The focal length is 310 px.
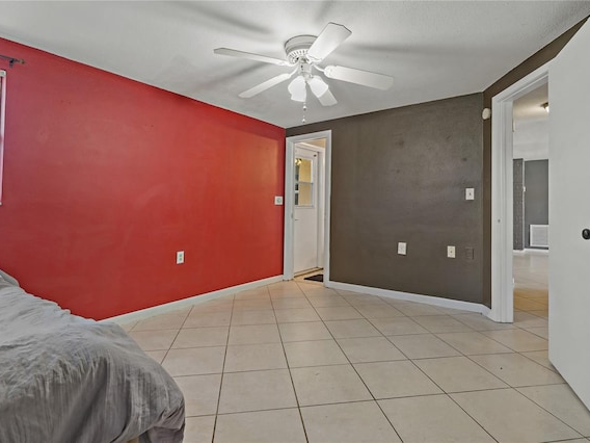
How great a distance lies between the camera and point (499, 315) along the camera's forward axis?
2664mm

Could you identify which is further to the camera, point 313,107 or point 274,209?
point 274,209

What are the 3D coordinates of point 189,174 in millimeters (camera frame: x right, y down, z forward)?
(-1054, -474, 3148)

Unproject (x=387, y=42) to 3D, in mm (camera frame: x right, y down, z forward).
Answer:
(625, -1200, 2063)

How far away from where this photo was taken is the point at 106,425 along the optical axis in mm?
789

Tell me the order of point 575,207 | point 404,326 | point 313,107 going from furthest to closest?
point 313,107 → point 404,326 → point 575,207

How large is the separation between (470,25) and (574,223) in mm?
1297

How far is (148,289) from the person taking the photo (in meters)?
2.85

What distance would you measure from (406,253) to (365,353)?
1.59 meters

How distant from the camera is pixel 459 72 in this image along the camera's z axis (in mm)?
2516

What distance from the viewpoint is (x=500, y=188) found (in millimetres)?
2662

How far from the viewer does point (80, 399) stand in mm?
779

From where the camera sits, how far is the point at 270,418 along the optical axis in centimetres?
143

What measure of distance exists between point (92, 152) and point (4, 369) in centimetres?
218

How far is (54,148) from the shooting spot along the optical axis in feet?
7.49

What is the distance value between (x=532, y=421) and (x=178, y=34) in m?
2.87

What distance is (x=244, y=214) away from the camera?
12.3 feet

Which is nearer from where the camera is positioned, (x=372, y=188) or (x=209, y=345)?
(x=209, y=345)

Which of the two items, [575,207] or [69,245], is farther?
[69,245]

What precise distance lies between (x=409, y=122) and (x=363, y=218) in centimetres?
119

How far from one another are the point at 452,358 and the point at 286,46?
7.64 ft

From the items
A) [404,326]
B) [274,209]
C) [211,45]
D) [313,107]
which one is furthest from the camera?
[274,209]

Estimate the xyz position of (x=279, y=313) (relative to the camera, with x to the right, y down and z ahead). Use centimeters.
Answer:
(-14, 87, 293)
